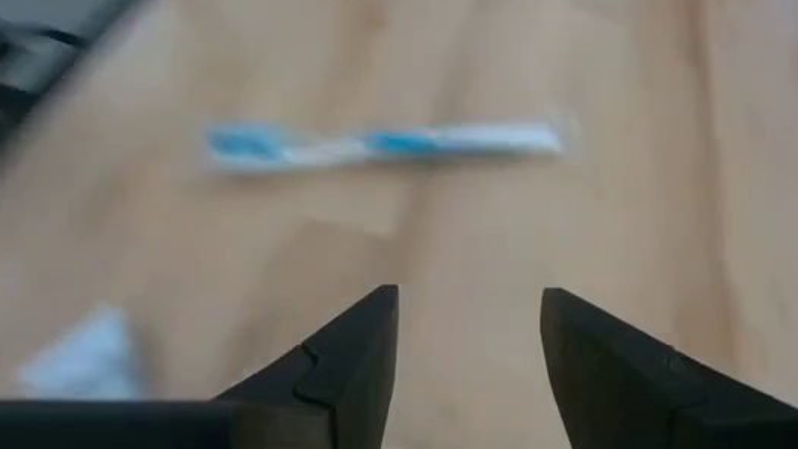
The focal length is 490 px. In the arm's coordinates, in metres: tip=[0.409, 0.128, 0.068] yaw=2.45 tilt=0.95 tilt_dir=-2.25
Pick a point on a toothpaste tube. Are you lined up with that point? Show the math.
Toothpaste tube: pixel (250, 148)
Spot straight below the gripper: (464, 397)
Offset right in the picture ≈ -0.093 m
Offset up in the picture ≈ 0.101 m
Picture right, in the arm's axes = (cos(yaw), sin(yaw)) = (cos(2.45), sin(2.45)) = (-0.770, 0.638)
Picture up, in the arm's axes = (-sin(yaw), cos(yaw)) = (-0.638, -0.770)
Move = offset right × picture right + offset up × picture up = -0.093 × (-0.770, 0.638) + 0.101 × (-0.638, -0.770) = (0.007, -0.137) m
Goal = tip + move = (0.409, 0.128) + (0.007, -0.137) = (0.416, -0.009) m
Distance to move = √(0.007² + (-0.137)²) = 0.137 m
Lined up (within 0.02 m)? 0.137 ≥ 0.02, so no
